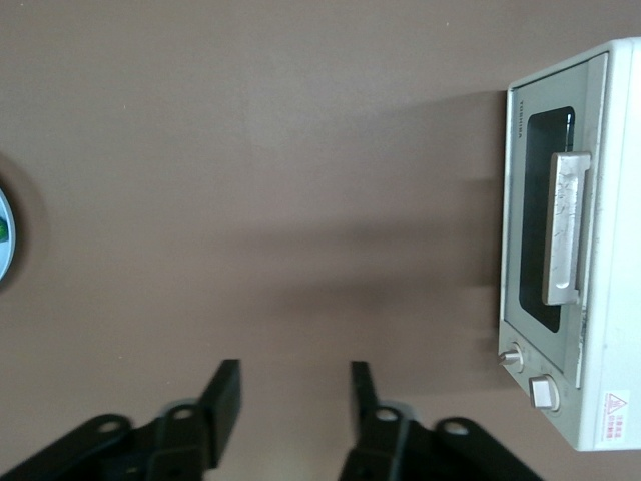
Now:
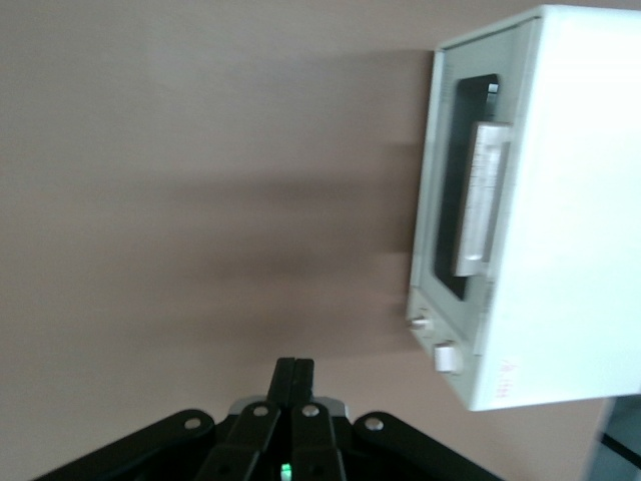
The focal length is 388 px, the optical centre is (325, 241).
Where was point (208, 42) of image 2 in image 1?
[298, 107]
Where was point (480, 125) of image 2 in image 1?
[559, 156]
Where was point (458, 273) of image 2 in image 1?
[549, 301]
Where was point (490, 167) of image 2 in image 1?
[571, 196]
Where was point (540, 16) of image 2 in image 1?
[610, 50]
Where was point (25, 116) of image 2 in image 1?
[157, 182]
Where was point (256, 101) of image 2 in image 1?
[341, 153]
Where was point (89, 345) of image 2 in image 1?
[199, 376]
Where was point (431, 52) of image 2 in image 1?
[503, 92]
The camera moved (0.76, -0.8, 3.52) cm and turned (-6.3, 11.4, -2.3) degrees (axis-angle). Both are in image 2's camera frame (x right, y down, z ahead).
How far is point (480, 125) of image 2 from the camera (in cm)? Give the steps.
In image 1: (559, 156)
Lens distortion: small
With the camera's turn undone = (559, 156) rotated by (6.3, -11.4, 2.3) degrees = (472, 128)
Disparity in x = 472 - 480 = -8 px, too small to triangulate
Estimated depth: about 31.0 cm
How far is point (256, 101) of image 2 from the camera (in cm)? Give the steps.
In image 1: (341, 153)
Lens distortion: small
With the camera's turn undone = (341, 153) rotated by (6.3, -11.4, 2.3) degrees = (267, 105)
Disparity in x = 267 - 256 = 11 px
Pixels from centre = 267 - 325 = -58 px
Depth = (focal length * move right - pixels from centre * move ahead) / disparity = (388 * 0.76 - (-58) * 3.52) / 11 = (294.88 - (-204.16)) / 11 = 499.04 / 11 = 45.4 cm
